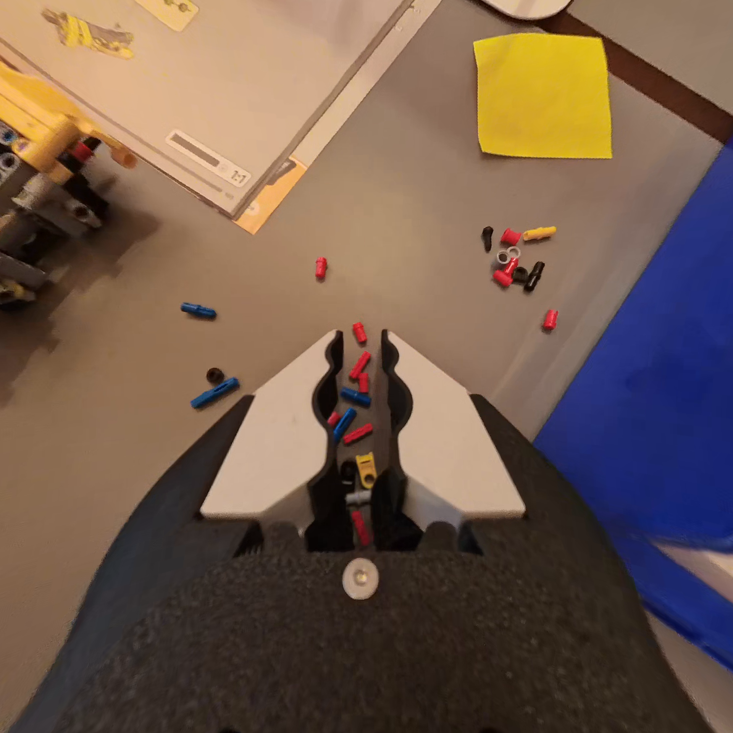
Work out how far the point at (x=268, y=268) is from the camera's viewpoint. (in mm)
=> 166 millimetres, roughly.
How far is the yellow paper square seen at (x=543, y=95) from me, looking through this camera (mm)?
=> Maybe 179 millimetres.
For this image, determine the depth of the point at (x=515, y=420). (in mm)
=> Roughly 157 millimetres from the viewpoint.
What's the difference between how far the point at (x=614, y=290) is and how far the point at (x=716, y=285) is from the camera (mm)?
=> Looks like 61 millimetres.
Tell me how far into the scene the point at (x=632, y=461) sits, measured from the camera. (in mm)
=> I'd say 89 millimetres.
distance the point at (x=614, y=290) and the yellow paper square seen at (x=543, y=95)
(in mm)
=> Around 122 millimetres.
